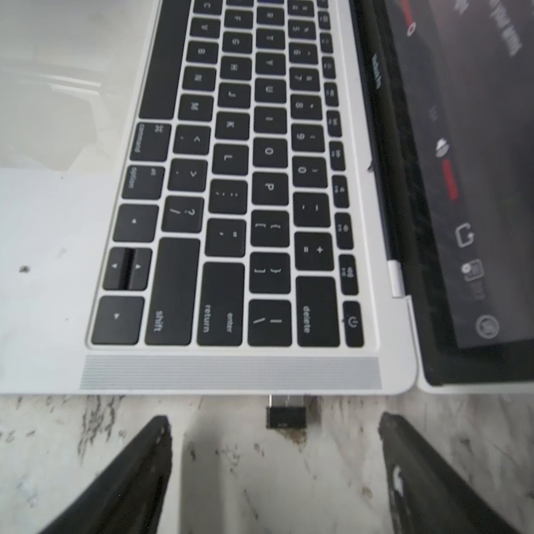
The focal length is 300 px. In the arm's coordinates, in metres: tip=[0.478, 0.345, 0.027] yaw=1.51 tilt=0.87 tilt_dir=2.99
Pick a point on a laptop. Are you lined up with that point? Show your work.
Laptop: pixel (316, 197)
Spot straight below the gripper: (266, 432)
Gap right in the image ≈ 0.020 m
Gap up in the image ≈ 0.088 m
Image right, in the arm's axes = (cos(yaw), sin(yaw)) = (cos(1.51), sin(1.51)) = (0.061, 0.998)
Image up, in the arm's axes = (-sin(yaw), cos(yaw)) = (-0.998, 0.061)
Move = gap right × image right + gap up × image up = 0.020 × (0.061, 0.998) + 0.088 × (-0.998, 0.061) = (-0.087, 0.025) m
New position = tip + move = (0.478, 0.345) + (-0.087, 0.025) = (0.391, 0.370) m
Distance to move = √((-0.087)² + 0.025²) = 0.091 m
Lined up (within 0.02 m)? 0.091 ≥ 0.02, so no
